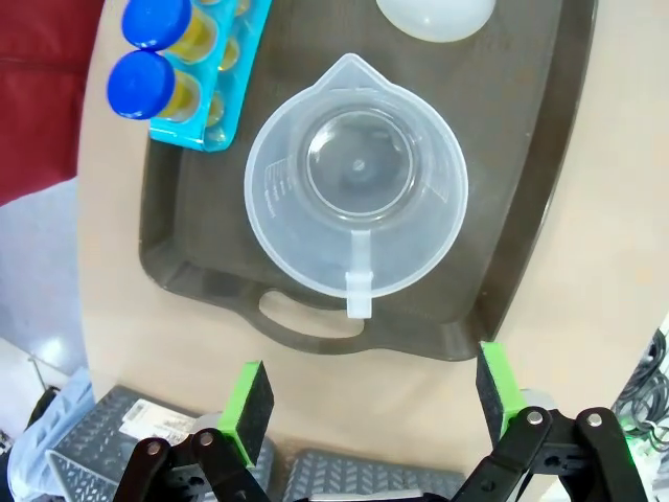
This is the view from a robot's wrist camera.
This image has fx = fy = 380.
Is point (642,327) nearer the camera than point (13,232) is? Answer yes or no.
=> Yes.
In this picture, how far from the camera is point (53,425)?
=> Maybe 39.9 inches.
What depth would a depth sensor at the camera report for point (171,147)?
=> Depth: 10.1 inches.
Would you say point (625,96) lies more than 5 inches from where the camera is? Answer yes or no.
=> Yes.
